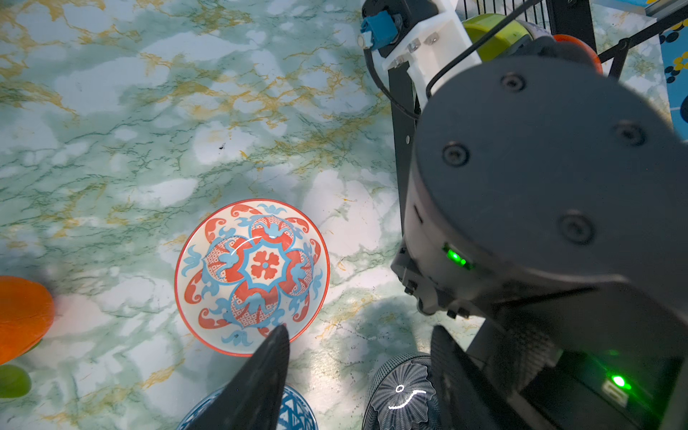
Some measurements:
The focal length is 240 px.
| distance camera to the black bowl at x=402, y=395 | 270 mm |
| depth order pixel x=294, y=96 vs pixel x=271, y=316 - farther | pixel x=294, y=96 |
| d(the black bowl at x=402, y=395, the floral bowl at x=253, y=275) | 207 mm |
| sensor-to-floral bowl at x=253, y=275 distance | 249 mm |
